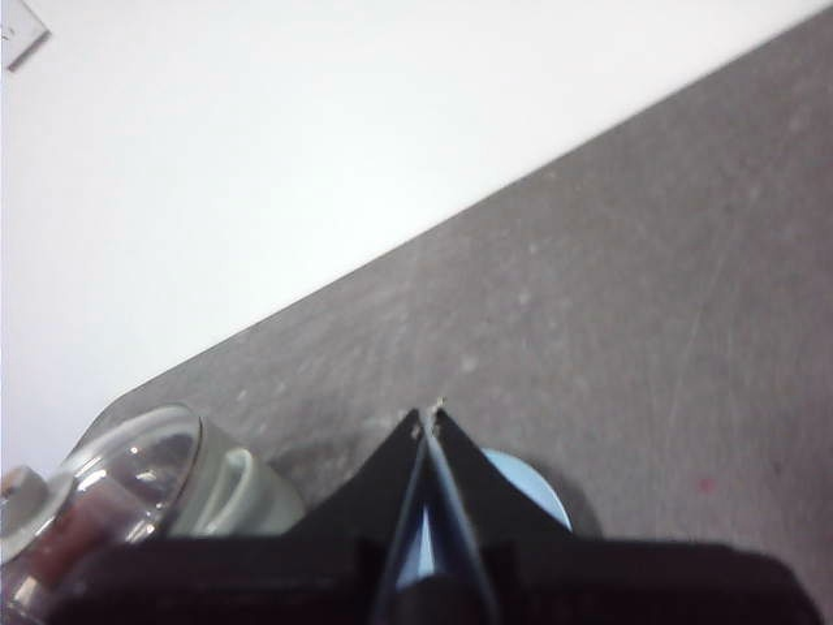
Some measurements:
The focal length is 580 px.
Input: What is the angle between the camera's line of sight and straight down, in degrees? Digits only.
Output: 63
